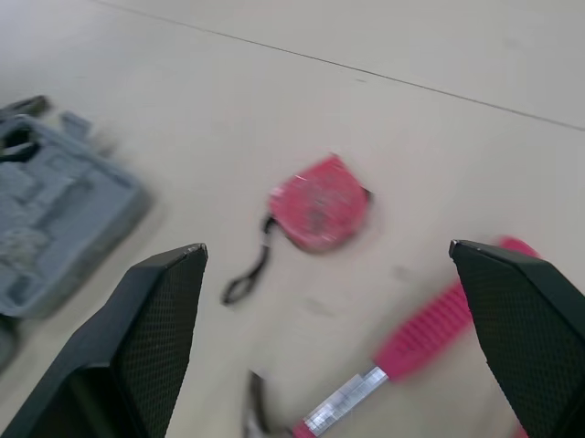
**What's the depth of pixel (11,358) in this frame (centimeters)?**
~21.4 centimeters

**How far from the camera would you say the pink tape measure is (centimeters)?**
~22.9 centimeters

